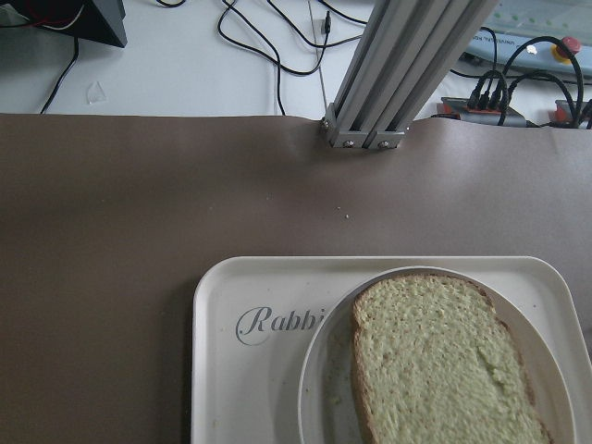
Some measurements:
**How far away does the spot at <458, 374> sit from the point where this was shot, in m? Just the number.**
0.273

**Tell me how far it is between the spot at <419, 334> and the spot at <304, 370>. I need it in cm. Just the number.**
7.9

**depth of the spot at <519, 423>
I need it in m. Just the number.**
0.263

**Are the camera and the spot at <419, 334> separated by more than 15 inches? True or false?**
False

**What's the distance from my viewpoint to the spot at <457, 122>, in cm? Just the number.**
42.2

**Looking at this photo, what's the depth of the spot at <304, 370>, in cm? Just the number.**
27.8

